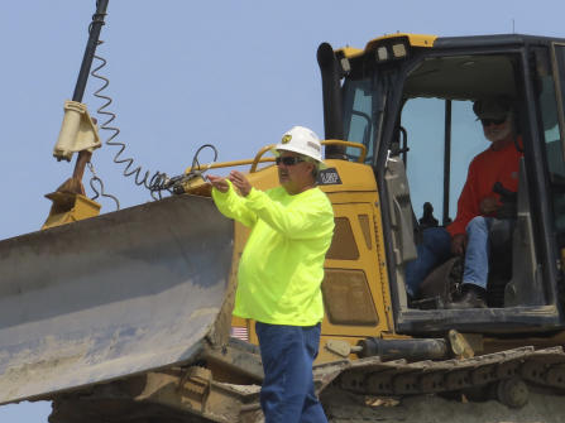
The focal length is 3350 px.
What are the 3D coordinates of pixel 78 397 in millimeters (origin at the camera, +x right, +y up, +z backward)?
(-1124, -1026, -18594)

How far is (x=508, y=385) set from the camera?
64.3 feet

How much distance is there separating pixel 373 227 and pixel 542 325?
4.28 feet

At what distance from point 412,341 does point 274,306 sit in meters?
3.21

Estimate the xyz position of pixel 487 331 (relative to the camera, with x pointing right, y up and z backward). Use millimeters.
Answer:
(1211, -711, -19838)

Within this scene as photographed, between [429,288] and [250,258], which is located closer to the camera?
[250,258]

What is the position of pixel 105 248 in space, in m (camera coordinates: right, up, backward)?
(-1.00, -0.21, -19.04)

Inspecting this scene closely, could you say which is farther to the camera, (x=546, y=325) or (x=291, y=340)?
(x=546, y=325)

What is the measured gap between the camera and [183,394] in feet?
58.0

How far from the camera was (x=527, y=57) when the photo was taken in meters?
20.3

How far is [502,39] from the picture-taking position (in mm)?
20267

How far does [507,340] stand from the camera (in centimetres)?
2044

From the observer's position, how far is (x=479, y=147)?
21.7m

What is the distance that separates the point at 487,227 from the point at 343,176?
1.18 m

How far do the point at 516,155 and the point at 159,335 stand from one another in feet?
11.9

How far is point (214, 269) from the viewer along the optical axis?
17823 mm

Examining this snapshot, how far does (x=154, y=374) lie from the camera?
17609 millimetres

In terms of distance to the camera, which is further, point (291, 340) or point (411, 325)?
point (411, 325)

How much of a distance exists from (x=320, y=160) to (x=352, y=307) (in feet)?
9.90

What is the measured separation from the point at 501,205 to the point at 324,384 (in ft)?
11.1

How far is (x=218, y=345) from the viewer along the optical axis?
17.4 metres
